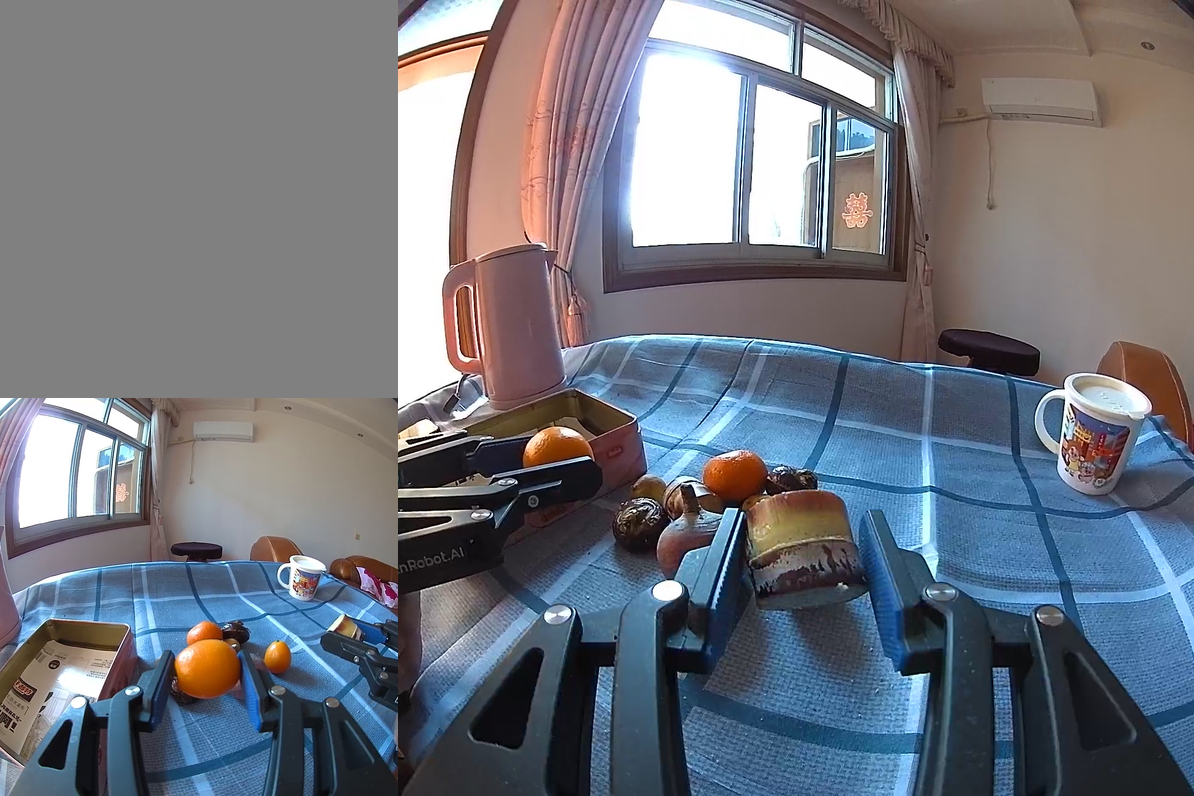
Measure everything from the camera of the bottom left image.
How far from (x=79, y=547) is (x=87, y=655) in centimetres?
131.9

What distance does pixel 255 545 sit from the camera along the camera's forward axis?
187.4cm

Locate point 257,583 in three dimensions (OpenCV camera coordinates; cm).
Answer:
(15.1, -3.7, 46.6)

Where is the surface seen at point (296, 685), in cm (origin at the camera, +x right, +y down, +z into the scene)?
(11.9, 10.7, 18.8)

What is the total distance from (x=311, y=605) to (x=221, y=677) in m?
0.417

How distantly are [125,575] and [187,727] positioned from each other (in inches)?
13.33

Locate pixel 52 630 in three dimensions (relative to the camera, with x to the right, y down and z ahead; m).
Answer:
(-0.224, 0.046, 0.218)

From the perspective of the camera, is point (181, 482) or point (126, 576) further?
point (181, 482)

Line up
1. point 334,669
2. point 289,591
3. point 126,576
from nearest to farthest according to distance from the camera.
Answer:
point 334,669 < point 126,576 < point 289,591

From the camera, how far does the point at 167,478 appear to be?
7.250ft

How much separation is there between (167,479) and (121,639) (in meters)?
2.636

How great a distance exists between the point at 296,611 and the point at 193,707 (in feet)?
1.031

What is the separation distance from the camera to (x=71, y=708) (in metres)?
0.056

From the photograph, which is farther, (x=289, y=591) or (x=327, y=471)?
(x=327, y=471)

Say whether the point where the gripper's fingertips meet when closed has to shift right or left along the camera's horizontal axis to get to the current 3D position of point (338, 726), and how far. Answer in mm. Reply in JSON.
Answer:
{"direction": "right", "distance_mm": 49}

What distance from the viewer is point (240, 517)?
2266 mm

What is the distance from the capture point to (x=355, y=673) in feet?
0.626

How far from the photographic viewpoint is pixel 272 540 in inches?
55.54

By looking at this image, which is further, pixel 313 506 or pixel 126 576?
pixel 313 506

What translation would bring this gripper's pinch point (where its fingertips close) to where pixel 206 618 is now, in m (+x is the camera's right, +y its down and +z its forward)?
(0.010, -0.004, 0.204)

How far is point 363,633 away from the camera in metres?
0.118

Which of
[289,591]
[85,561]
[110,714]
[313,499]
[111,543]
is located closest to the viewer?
[110,714]

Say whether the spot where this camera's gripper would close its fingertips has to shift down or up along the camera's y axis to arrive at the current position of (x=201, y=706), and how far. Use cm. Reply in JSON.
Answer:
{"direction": "down", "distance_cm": 6.8}

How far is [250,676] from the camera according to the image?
86 millimetres

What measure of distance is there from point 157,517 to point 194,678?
2.420m

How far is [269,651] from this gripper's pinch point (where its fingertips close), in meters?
0.118

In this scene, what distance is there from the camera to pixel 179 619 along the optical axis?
32.0cm
